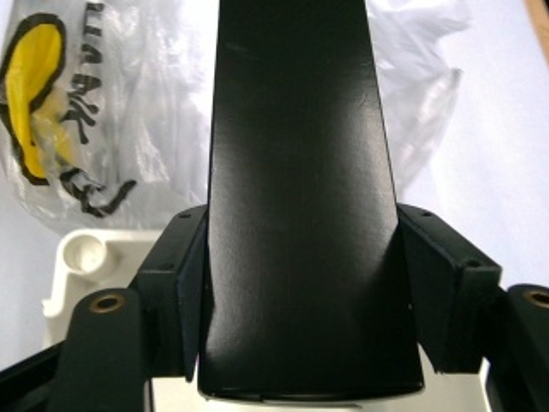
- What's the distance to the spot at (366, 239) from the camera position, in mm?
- around 88 mm
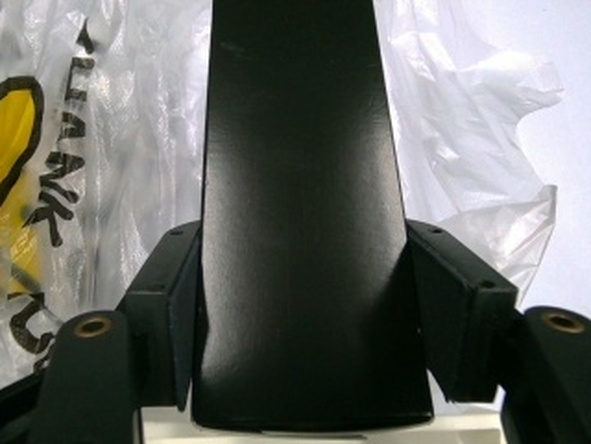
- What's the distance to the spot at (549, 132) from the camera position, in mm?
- around 322 mm
